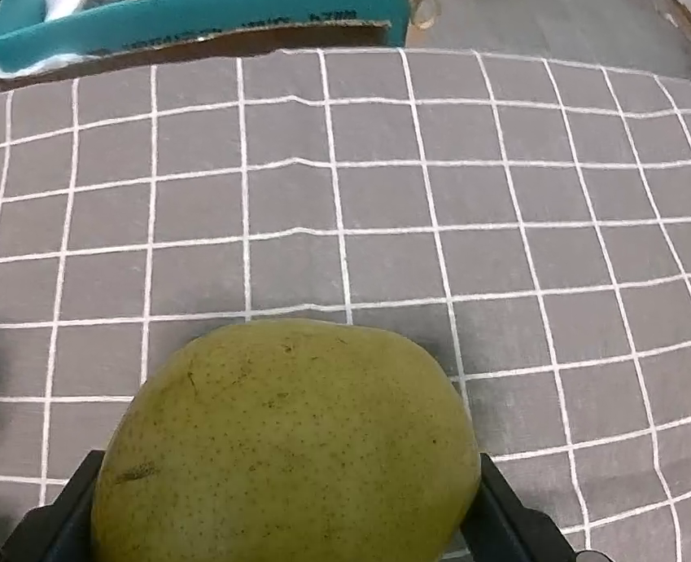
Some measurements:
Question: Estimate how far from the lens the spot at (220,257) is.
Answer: 0.199 m

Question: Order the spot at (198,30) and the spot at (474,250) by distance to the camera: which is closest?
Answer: the spot at (474,250)

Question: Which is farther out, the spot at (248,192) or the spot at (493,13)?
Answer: the spot at (493,13)

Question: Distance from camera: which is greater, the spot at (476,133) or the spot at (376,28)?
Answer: the spot at (376,28)

